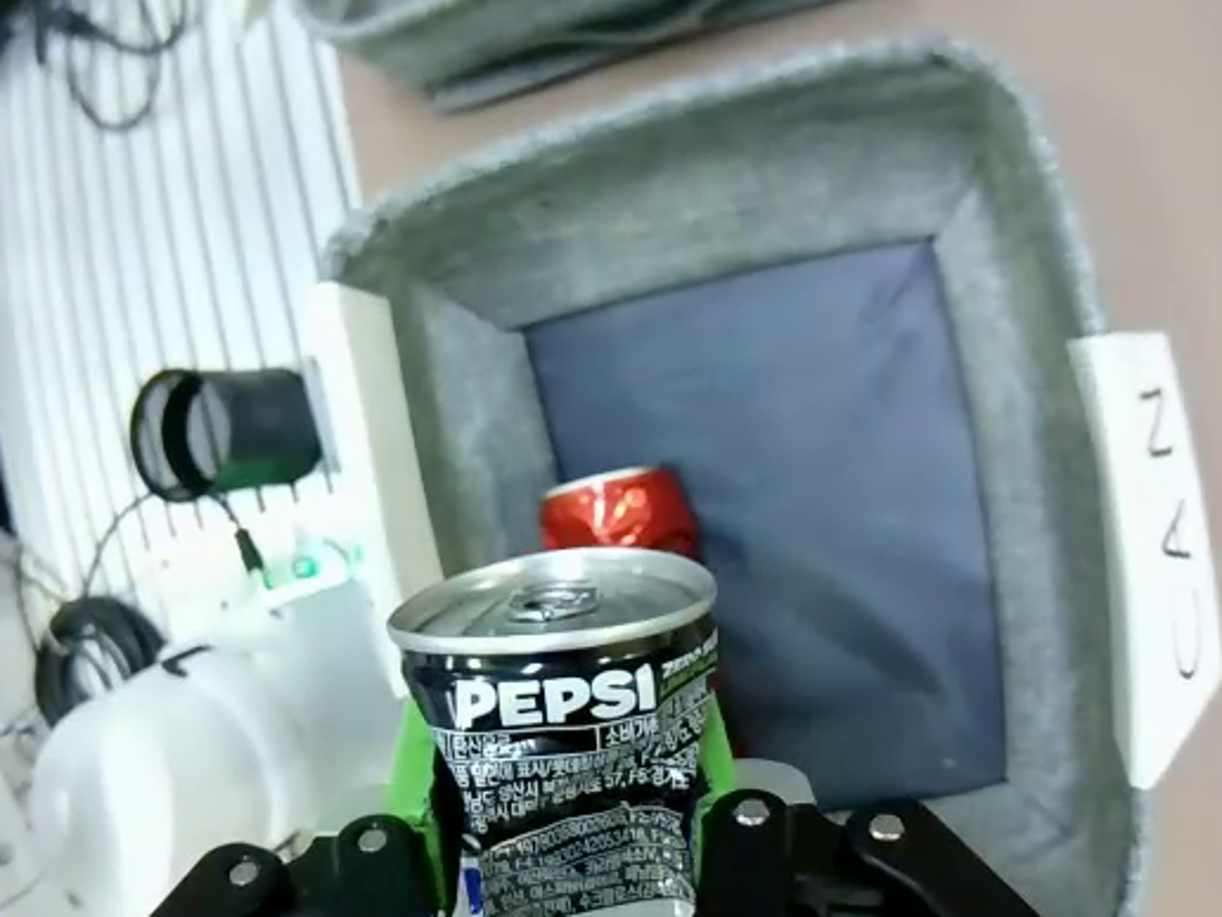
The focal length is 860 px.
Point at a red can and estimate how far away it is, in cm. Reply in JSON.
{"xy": [616, 512], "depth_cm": 28.6}
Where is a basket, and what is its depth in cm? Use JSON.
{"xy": [718, 212], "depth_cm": 28.6}
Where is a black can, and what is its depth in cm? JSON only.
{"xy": [567, 780], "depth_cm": 12.0}
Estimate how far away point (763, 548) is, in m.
0.320
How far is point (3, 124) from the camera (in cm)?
62.6
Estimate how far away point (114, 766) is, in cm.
33.4
